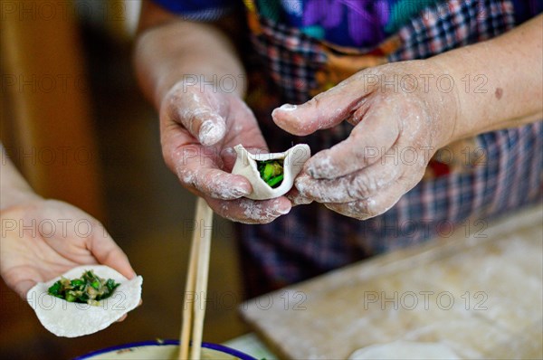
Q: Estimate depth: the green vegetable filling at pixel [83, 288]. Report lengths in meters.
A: The green vegetable filling at pixel [83, 288] sits about 0.778 meters away.
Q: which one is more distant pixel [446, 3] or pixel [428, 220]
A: Pixel [428, 220], I'd say.
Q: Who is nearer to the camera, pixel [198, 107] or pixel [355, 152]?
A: Pixel [355, 152], I think.
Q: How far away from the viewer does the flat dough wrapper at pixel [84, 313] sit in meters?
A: The depth is 0.747 meters.
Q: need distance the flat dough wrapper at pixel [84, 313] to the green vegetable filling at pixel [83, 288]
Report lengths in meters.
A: About 0.036 meters, straight-line.
